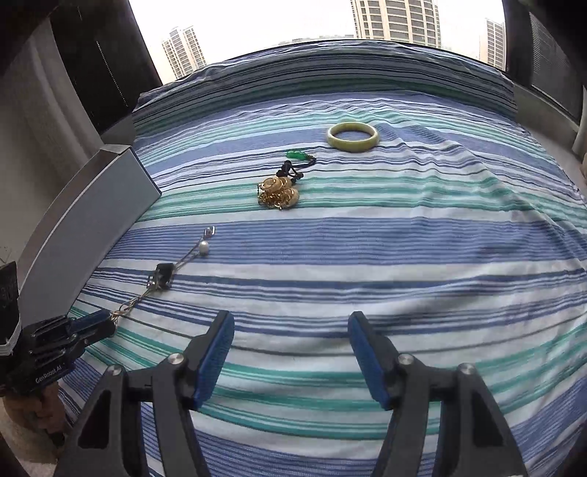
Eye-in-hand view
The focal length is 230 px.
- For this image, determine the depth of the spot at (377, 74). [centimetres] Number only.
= 36.7
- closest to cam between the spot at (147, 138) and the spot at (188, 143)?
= spot at (188, 143)
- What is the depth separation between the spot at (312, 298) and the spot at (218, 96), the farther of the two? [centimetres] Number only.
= 29.9
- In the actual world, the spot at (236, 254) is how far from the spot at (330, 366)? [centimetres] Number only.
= 12.4
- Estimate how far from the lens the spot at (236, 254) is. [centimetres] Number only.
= 19.9
